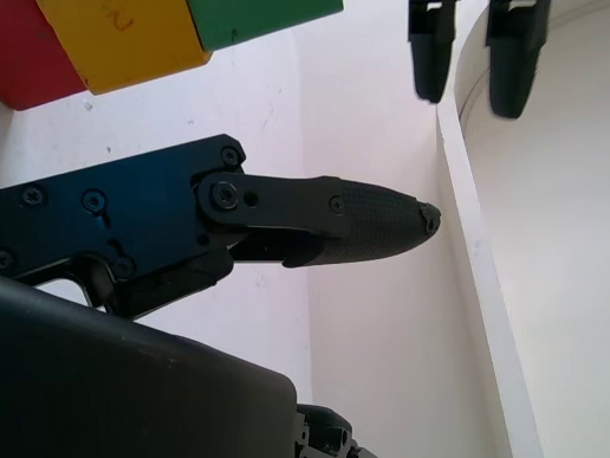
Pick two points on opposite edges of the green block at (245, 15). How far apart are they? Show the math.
Physical size: about 4.4 cm
Endpoints: (193, 15), (324, 15)
Size in pixels = 324 - 193 = 131 px
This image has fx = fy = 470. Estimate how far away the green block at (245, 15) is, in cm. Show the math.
Depth = focal length * physical size / size in pixels = 470 * 4.4 / 131 = 15.8 cm
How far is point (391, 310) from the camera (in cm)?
79.0
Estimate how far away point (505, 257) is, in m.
0.857
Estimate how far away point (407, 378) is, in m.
0.740
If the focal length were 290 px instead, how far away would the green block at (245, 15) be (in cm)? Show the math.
Depth = focal length * physical size / size in pixels = 290 * 4.4 / 131 = 9.7 cm
